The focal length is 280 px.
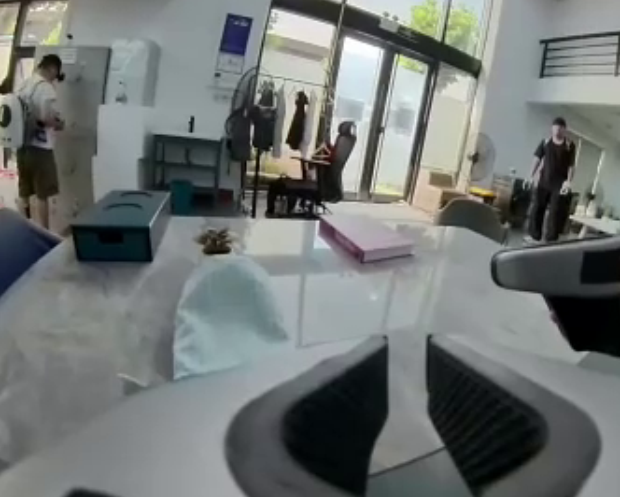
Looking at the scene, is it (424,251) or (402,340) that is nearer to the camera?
(402,340)

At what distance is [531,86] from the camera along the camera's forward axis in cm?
330.1

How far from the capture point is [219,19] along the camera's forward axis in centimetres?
255.0

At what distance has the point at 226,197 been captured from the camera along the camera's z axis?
3.24 meters

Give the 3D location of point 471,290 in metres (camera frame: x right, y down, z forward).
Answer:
(0.328, 0.099, 0.524)

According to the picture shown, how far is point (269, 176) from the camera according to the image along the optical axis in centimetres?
325.2

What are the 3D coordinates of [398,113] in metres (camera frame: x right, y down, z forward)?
(1.186, -1.933, 3.556)

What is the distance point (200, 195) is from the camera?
311.2cm

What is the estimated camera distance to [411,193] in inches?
158.27

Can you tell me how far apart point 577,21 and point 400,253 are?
5.67m

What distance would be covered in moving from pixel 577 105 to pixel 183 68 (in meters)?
5.59

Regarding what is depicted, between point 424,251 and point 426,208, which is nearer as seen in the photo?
point 424,251

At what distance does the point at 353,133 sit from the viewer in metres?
2.54

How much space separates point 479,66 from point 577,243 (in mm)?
4976

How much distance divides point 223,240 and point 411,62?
409.1cm

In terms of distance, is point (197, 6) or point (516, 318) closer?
point (516, 318)

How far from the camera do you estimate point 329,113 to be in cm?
330.2

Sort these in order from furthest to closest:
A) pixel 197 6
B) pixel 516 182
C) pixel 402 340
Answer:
pixel 516 182 → pixel 197 6 → pixel 402 340

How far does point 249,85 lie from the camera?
2898 mm

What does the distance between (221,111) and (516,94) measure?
4.50 m

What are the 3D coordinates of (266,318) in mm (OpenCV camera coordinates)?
(-60, 93, 392)

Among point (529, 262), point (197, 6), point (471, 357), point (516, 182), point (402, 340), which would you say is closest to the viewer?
point (471, 357)

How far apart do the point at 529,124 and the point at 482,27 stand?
1.94m
